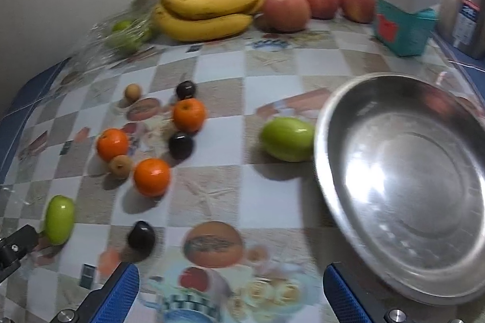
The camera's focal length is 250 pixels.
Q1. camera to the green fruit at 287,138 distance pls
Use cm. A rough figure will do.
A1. Roughly 20 cm.

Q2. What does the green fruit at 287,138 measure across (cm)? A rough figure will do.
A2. Somewhere near 5 cm.

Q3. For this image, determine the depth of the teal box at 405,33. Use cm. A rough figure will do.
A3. About 21 cm from the camera.

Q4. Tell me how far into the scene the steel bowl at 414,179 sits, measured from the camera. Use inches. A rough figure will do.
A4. That's 7 in.

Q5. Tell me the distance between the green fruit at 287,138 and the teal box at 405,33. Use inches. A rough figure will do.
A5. The distance is about 10 in.

